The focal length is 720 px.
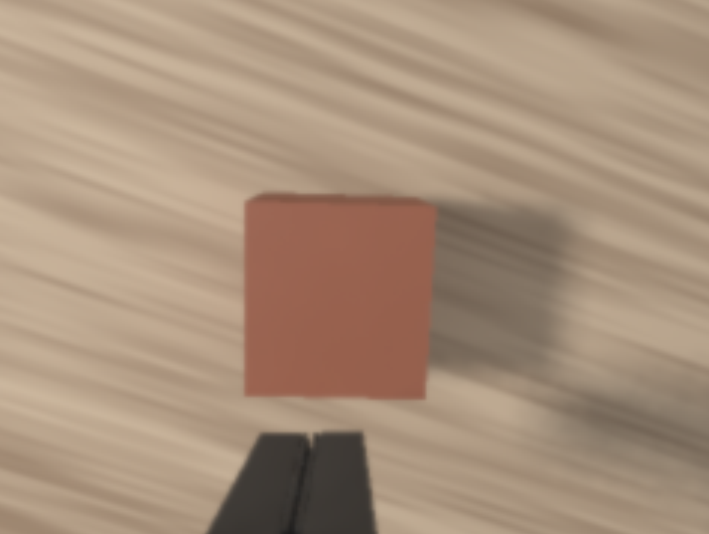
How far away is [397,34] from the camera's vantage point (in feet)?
0.570

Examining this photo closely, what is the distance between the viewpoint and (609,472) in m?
0.191

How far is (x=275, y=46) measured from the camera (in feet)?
0.570

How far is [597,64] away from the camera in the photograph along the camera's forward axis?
0.176 metres

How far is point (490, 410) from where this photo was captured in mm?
188

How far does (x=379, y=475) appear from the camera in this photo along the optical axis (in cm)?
19.0

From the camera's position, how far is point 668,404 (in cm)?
18.8

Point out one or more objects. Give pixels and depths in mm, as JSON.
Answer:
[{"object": "block", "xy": [338, 296], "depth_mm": 146}]
